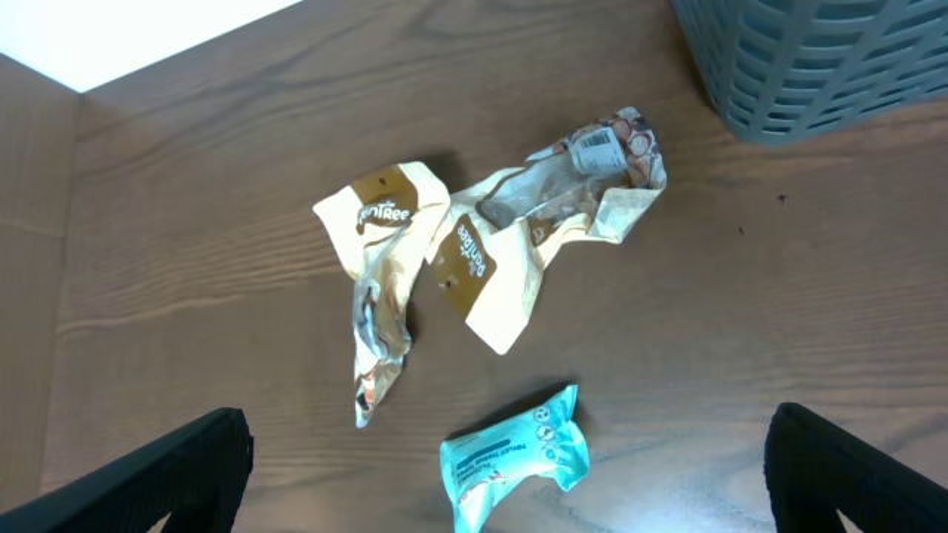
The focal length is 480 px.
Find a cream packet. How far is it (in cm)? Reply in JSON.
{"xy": [565, 200], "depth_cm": 38.4}
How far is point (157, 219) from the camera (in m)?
0.579
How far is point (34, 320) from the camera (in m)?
0.580
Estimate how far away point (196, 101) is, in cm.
60.3
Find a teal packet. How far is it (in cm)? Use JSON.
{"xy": [528, 446], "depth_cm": 34.0}
